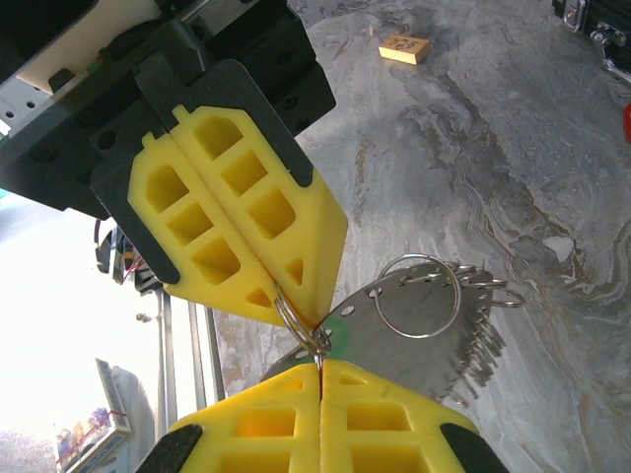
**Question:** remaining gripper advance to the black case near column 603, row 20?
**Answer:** 0.318 m

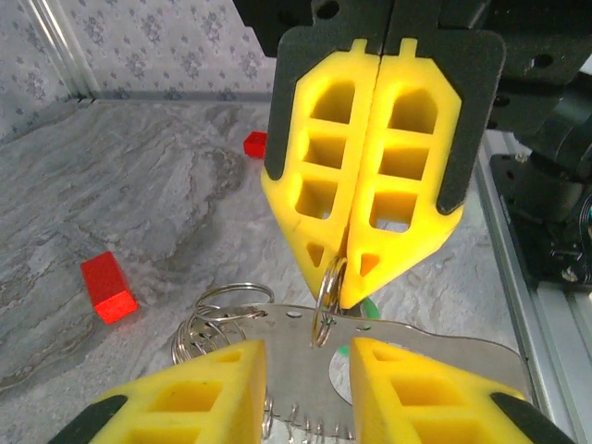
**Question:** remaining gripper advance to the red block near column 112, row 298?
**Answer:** 0.183 m

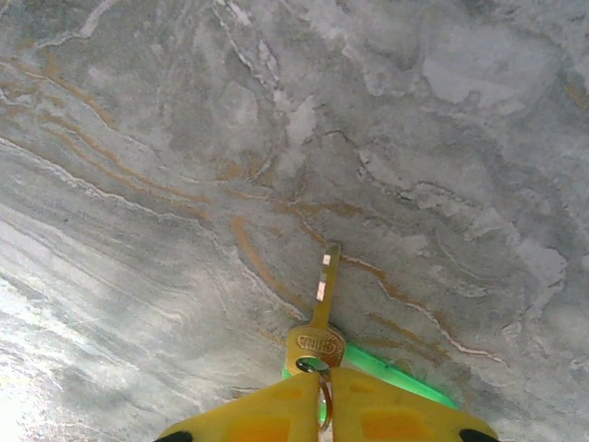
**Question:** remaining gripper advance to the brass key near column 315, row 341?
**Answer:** 0.006 m

